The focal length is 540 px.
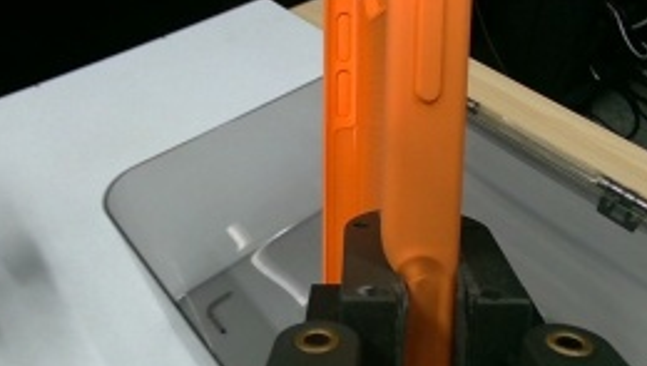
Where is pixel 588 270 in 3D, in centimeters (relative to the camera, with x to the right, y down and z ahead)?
(16.2, 5.3, 31.7)

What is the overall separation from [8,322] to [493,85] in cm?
42.6

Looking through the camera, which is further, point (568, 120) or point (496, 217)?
point (568, 120)

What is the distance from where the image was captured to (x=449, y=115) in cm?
7.3

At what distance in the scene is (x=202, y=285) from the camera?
0.33m

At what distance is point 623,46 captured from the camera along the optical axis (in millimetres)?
1476

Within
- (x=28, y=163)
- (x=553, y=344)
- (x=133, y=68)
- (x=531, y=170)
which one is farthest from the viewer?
(x=133, y=68)

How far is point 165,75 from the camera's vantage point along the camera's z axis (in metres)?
0.51

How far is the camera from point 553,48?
1.45 meters

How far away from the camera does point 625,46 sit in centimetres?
145.1

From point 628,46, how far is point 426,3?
163.5 centimetres

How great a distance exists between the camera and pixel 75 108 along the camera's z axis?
48.6 cm

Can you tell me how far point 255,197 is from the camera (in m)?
0.33

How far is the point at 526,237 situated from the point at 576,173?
10.5cm

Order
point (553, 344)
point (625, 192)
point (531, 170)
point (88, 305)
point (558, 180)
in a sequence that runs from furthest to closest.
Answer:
point (88, 305) → point (531, 170) → point (558, 180) → point (625, 192) → point (553, 344)

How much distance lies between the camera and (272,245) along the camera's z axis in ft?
1.15

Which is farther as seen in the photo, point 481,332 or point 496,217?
point 496,217

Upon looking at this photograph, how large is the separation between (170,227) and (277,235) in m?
0.08

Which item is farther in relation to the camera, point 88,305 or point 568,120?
point 568,120

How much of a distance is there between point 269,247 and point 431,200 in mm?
281

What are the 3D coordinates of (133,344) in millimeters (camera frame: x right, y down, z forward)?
(-107, 92, 308)

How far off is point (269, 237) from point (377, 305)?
28.7 centimetres

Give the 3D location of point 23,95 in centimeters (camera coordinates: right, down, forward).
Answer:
(-26.8, -7.7, 50.6)
